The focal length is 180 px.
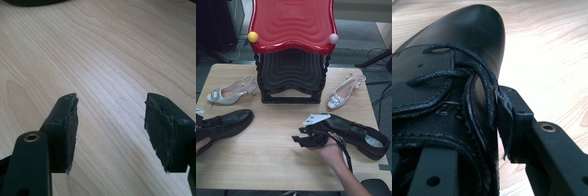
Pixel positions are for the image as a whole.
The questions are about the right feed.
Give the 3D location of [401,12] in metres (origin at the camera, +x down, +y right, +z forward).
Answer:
(-0.097, -0.100, 0.189)

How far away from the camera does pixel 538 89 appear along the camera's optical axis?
0.753 ft

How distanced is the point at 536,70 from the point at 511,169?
5.06 inches

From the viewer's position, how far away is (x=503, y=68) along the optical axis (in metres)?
0.220

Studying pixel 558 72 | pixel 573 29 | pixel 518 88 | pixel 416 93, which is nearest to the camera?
pixel 416 93

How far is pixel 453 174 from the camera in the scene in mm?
52

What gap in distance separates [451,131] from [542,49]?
0.226 metres

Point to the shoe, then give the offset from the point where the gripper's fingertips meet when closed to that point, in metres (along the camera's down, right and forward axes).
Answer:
(429, 82), offset (-0.010, -0.025, -0.029)

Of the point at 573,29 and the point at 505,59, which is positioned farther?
the point at 573,29

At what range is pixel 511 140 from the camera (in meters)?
0.081

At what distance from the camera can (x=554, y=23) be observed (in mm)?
291

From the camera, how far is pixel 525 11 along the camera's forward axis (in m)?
0.274

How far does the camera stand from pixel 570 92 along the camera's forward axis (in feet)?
0.819

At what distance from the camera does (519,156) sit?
0.084 m

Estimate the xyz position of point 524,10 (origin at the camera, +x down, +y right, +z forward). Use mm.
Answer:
(-132, 51, 274)

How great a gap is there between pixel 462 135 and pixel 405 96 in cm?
3.1

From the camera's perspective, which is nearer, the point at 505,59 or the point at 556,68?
the point at 505,59

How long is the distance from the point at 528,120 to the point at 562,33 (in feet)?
0.840
